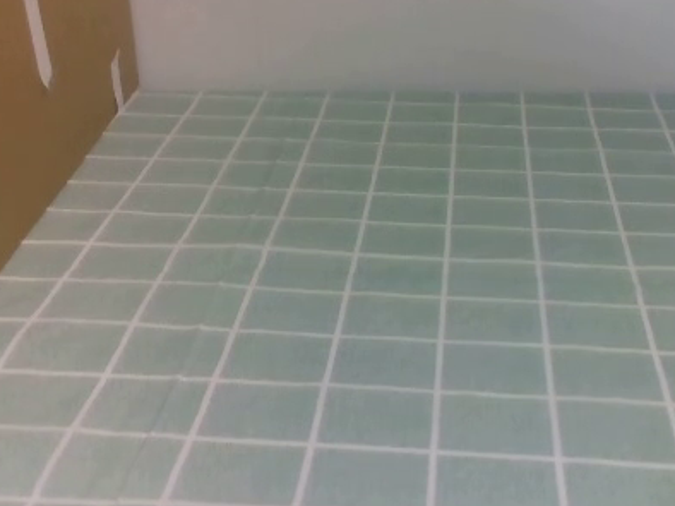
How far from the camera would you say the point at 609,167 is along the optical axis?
65.1 cm

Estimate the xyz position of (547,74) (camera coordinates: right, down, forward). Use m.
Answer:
(0.159, -0.136, 0.778)

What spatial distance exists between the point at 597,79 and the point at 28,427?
51.8 cm

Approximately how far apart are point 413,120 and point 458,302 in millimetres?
258

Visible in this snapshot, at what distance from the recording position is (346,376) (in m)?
0.450

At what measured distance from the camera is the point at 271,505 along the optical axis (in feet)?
1.240

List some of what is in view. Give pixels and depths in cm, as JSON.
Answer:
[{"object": "stacked cardboard boxes", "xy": [7, 120], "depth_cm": 55.4}]

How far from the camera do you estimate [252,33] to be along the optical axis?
0.781 meters

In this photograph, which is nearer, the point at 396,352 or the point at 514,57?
the point at 396,352

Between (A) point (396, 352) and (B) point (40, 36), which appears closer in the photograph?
(A) point (396, 352)

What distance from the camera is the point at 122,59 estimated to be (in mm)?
753

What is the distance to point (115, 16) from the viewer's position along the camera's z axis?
0.736m

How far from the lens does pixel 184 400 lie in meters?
0.437

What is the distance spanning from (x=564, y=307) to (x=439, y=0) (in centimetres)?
33.9

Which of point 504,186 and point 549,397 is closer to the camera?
point 549,397

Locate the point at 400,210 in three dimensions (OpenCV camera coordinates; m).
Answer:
(0.036, -0.025, 0.601)

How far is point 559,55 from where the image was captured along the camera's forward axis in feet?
2.528

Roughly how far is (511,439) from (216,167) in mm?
318
